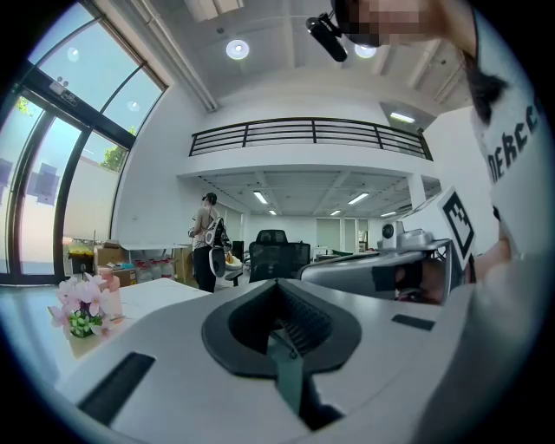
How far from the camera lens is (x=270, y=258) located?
132.3 cm

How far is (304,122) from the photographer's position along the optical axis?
2.394m

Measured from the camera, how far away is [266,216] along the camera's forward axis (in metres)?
5.271

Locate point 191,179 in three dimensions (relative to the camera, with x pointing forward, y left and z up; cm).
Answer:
(297.9, 219.9, 101.1)

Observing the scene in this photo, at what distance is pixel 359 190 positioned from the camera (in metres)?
3.436

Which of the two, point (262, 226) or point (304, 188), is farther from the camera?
point (262, 226)

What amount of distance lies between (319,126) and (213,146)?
93.60 inches

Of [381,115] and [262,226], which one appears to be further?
[262,226]

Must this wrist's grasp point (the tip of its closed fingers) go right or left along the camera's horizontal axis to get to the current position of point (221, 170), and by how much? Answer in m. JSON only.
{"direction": "left", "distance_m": 1.085}

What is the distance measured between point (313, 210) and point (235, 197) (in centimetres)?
310.4

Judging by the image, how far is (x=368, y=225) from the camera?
472.5 centimetres

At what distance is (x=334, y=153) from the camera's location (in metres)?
2.027

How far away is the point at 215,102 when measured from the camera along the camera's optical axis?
2.748m

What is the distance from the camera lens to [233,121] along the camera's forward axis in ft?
8.970

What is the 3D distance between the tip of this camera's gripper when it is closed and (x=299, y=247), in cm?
176.9

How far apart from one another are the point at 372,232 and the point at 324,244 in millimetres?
2141

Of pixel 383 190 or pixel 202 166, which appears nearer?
pixel 202 166

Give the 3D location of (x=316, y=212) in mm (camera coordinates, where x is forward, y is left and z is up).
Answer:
(4982, -1570, 232)

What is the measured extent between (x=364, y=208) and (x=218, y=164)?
17.469 feet

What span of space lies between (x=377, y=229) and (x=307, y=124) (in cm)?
490.2

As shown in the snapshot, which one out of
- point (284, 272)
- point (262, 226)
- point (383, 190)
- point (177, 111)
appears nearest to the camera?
point (284, 272)

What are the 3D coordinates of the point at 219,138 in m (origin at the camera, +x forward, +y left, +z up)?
(2.659, 1.317, 1.874)

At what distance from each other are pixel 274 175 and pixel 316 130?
1.372 meters

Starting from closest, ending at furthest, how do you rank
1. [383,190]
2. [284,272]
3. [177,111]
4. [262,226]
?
[284,272] < [177,111] < [383,190] < [262,226]

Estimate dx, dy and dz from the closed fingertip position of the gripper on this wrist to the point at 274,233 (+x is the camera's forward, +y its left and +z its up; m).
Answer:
(1.289, 0.024, -0.117)

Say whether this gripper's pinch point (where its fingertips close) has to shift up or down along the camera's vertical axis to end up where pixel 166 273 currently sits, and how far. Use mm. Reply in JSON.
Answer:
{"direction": "down", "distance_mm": 913}

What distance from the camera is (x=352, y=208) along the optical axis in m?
4.676
